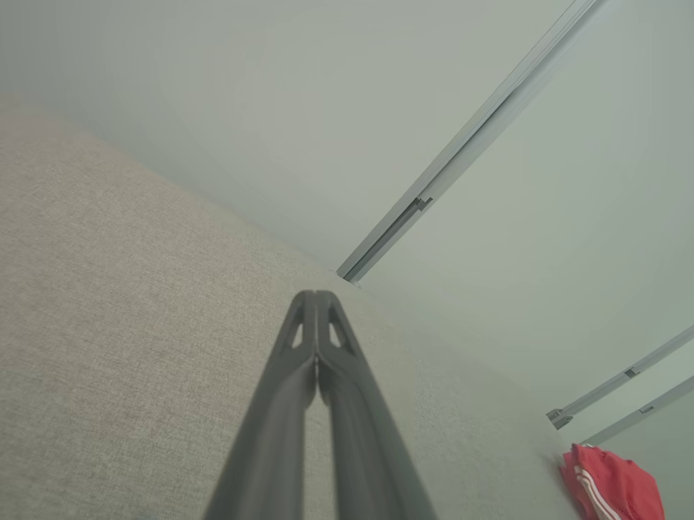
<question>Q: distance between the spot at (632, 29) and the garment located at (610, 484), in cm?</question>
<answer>It's about 78 cm.</answer>
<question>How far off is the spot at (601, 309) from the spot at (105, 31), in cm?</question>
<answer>Around 133 cm, point to point.</answer>
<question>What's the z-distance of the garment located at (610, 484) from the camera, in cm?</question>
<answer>45 cm, roughly.</answer>
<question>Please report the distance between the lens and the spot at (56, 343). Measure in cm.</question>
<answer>The camera is 18 cm from the spot at (56, 343).</answer>
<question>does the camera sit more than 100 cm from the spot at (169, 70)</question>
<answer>no</answer>
